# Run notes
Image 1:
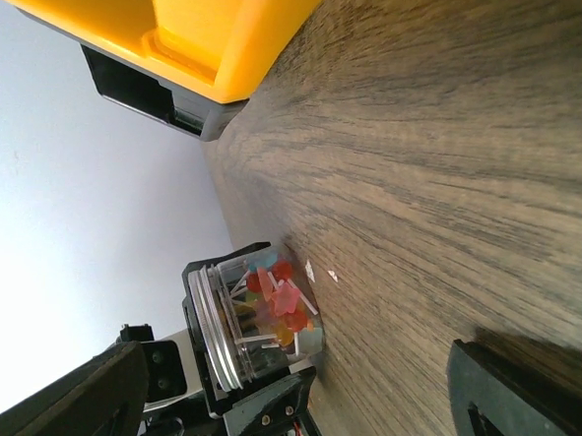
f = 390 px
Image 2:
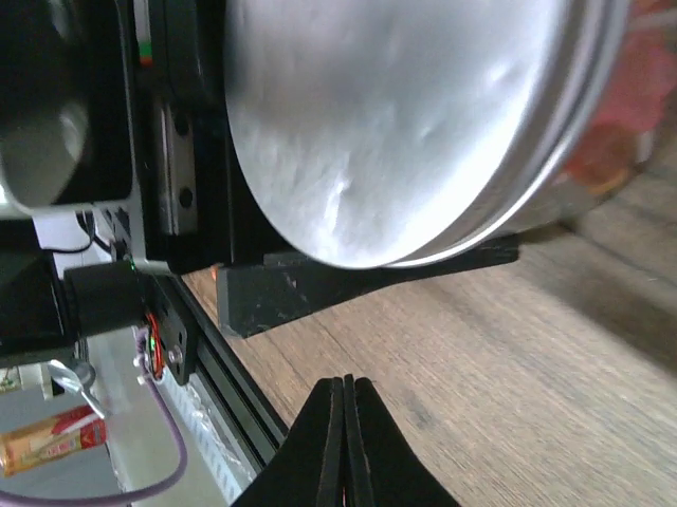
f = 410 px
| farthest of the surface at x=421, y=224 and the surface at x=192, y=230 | surface at x=192, y=230 |
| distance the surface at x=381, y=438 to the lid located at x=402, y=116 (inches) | 2.0 |
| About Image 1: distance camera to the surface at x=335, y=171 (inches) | 5.5 |
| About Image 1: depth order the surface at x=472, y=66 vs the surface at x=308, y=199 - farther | surface at x=308, y=199 |
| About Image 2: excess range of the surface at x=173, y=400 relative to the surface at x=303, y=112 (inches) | 12.2 |
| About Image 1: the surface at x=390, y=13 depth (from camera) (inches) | 3.2 |
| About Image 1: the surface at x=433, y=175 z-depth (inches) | 3.4 |
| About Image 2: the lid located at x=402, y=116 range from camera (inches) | 2.5 |
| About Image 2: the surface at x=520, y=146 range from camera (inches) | 2.0 |
